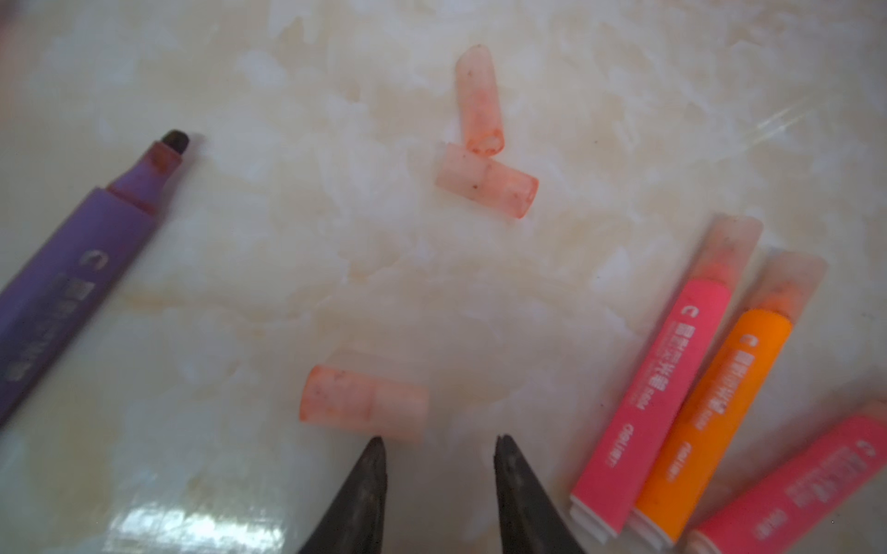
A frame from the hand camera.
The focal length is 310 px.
**Question:** Turning the photo 90 degrees so its right edge becomes the bottom, would the orange pen at (722, 397) be above or below the gripper?
**Answer:** below

**Question:** From the camera's view, to sweep the orange pen at (722, 397) away from the gripper, do you sweep to the right?
**Answer:** yes

**Question:** Using top-left origin pixel coordinates, which of the translucent pen cap at (734, 233) or the pink pen at (614, 476) has the minimum vertical coordinate?
**Answer:** the translucent pen cap

**Question:** To slide the purple pen at (112, 237) toward the translucent pen cap at (734, 233), which way should I push it, left or right, from the camera's view?
**Answer:** right

**Question:** Once the picture is given a quarter turn to the left, is the purple pen at (112, 237) positioned higher or lower than the translucent pen cap at (734, 233)?
**Answer:** lower

**Question:** If a ripple spread out evenly in all directions from the camera, which object would it pass second, the purple pen at (112, 237) or the translucent pen cap at (734, 233)?
**Answer:** the translucent pen cap

